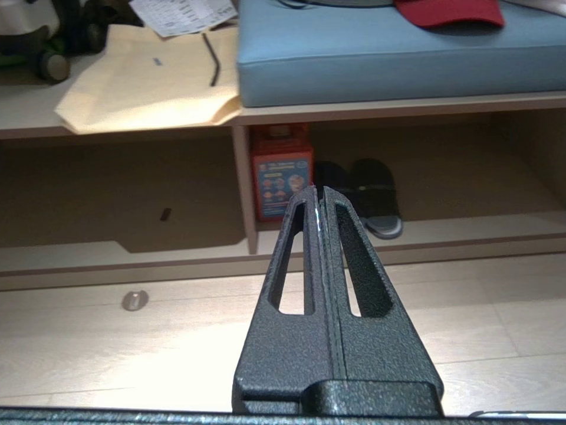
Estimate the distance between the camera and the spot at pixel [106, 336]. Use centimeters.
81.6
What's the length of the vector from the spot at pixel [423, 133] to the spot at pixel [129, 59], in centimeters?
85.0
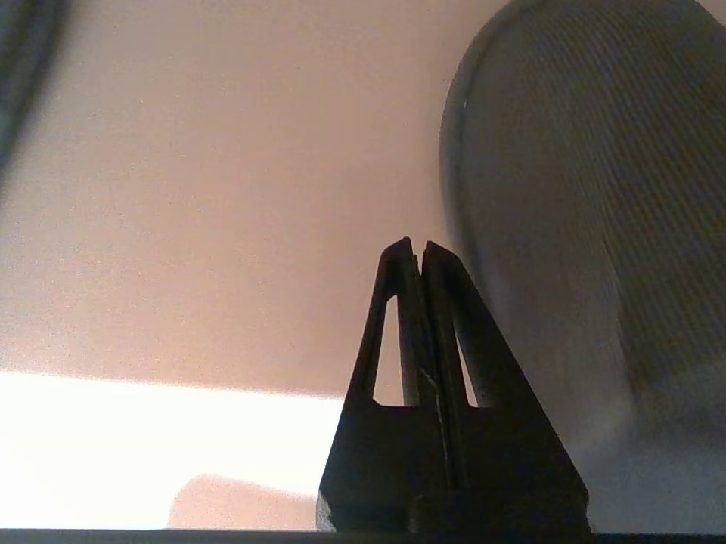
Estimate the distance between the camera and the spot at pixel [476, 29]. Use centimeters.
16.1
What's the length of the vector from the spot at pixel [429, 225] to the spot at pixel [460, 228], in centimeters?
1.2
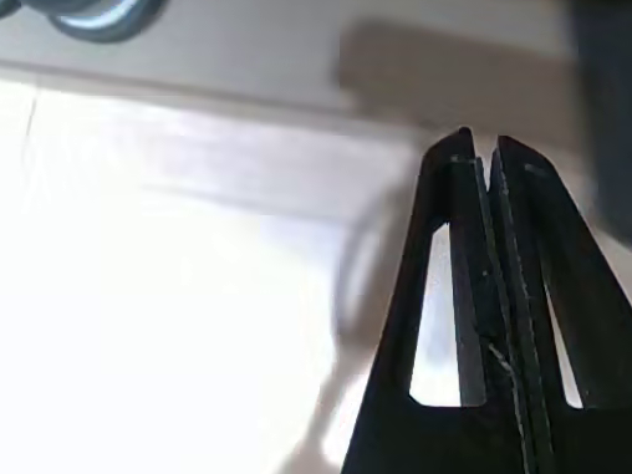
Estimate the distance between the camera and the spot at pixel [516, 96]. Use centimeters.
35.9
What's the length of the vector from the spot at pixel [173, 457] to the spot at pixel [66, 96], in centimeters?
24.4
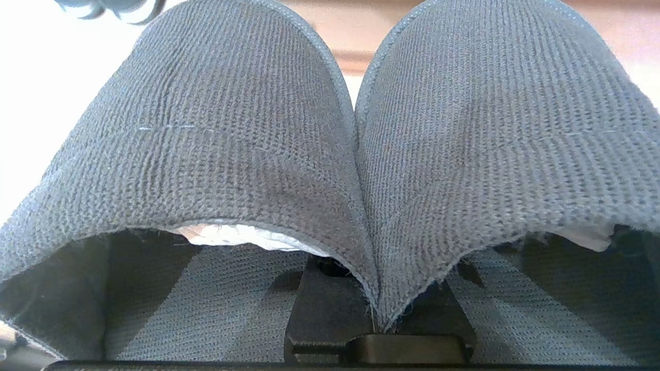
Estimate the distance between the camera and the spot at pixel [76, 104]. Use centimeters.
58.7
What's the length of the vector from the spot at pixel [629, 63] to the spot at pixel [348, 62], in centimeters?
42.4
